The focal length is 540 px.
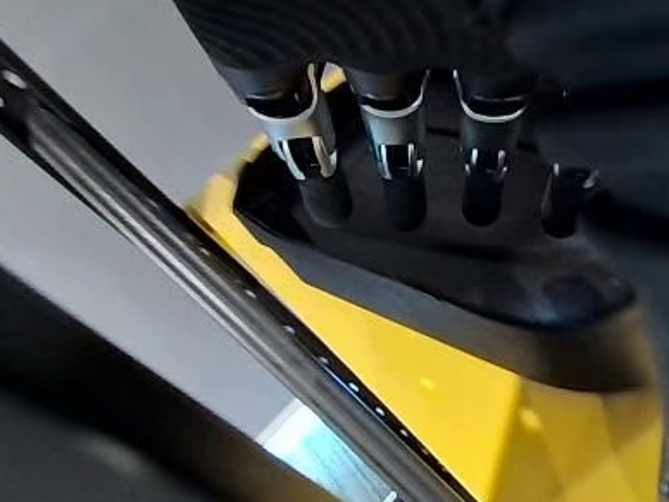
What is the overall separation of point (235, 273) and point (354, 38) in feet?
0.30

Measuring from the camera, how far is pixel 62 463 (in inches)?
2.13

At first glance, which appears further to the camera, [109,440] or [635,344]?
[635,344]

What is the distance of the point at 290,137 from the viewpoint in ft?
0.52

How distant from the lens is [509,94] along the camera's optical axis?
132 millimetres

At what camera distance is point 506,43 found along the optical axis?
0.06 meters

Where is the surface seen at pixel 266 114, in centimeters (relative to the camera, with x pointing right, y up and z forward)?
(-1.6, 3.3, 14.9)

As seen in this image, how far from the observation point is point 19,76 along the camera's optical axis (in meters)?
0.17

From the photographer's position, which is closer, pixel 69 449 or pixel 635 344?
pixel 69 449

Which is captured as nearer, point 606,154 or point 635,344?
point 606,154

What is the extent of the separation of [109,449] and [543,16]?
58 mm

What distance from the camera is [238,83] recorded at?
0.12 meters

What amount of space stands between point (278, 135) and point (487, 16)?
0.336ft

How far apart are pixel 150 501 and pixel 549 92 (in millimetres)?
119

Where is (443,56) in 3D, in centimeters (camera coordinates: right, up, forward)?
(1.5, 2.6, 7.7)

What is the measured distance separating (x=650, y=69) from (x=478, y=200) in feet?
0.41

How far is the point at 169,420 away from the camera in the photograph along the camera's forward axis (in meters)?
0.06

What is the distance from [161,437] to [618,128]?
0.181ft

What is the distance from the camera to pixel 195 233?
16.1cm

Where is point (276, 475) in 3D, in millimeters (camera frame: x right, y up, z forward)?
(-7, -28, 67)

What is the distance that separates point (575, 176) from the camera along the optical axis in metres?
0.14
